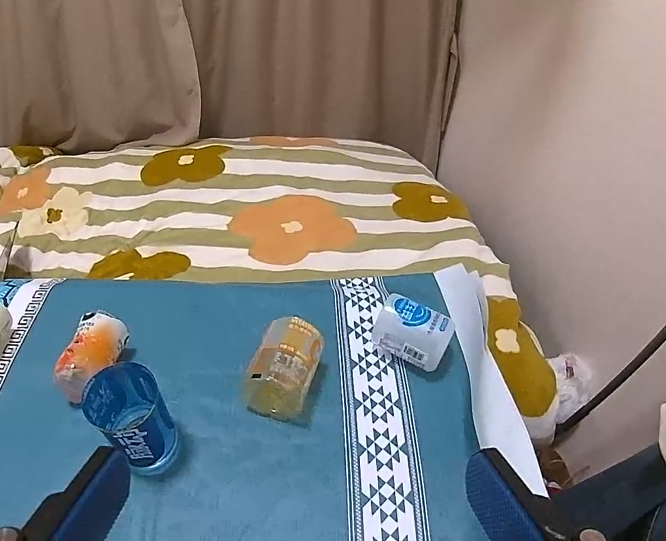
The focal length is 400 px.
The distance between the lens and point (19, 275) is 74.1 centimeters.
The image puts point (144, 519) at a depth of 25.8 centimeters.
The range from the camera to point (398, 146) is 155.5 centimeters.
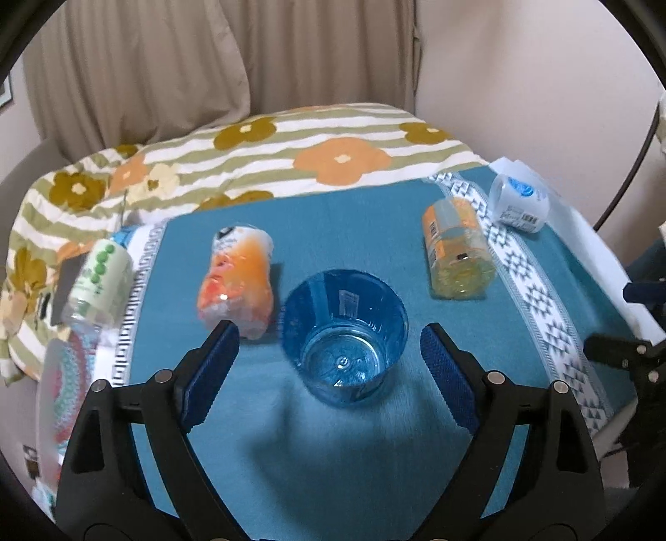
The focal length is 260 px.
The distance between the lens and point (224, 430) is 14.9 centimeters.
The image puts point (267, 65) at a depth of 99.5 centimeters.
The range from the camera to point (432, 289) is 22.8 centimeters.
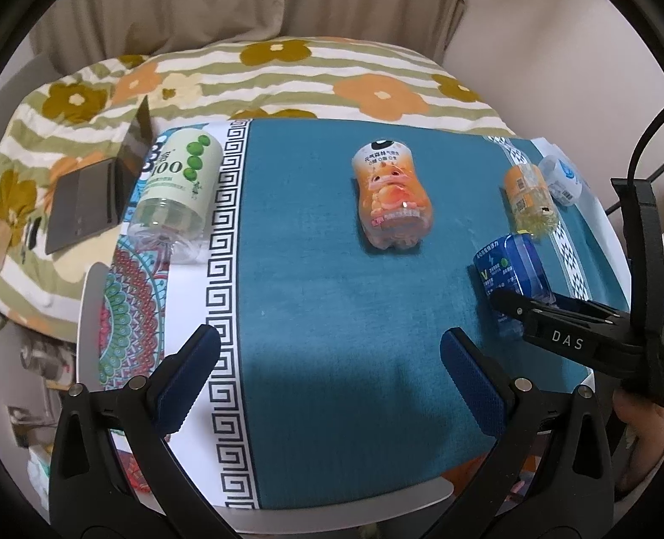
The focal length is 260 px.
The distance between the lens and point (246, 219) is 22.1 centimeters.
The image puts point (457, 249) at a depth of 23.6 centimeters.
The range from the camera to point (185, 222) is 17.1 centimeters.
